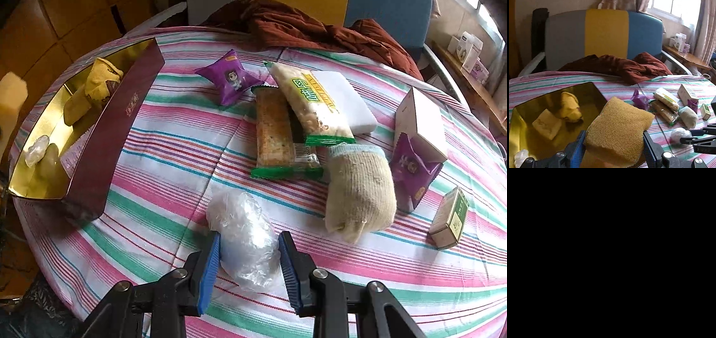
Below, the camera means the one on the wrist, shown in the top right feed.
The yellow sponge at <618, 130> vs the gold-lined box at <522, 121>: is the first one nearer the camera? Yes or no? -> Yes.
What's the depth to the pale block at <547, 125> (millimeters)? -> ~227 millimeters.
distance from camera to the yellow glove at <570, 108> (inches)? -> ~10.1 inches.
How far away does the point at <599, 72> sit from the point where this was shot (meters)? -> ~0.494 meters.
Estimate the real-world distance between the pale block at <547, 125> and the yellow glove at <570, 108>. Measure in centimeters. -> ~7.6 centimeters.
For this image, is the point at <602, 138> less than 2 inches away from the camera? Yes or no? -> No.
